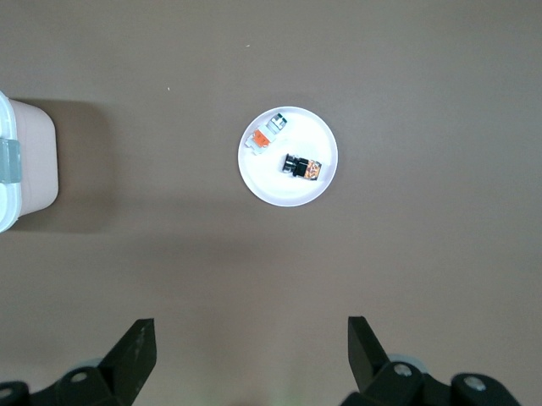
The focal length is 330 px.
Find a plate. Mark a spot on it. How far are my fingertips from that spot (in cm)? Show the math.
Where the fingertips would meet: at (251, 323), depth ≈ 16.4 cm
Plate: at (307, 139), depth ≈ 61.6 cm
Forward = object depth - fingertip depth = 61.6 - 16.4 = 45.2 cm
Right of the fingertips ≈ 7.6 cm
Down from the fingertips ≈ -18.3 cm
Total distance = √(forward² + right² + down²) = √(45.2² + 7.6² + (-18.3)²) = 49.4 cm
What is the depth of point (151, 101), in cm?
61.8
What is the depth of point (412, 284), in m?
0.65
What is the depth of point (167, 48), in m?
0.60
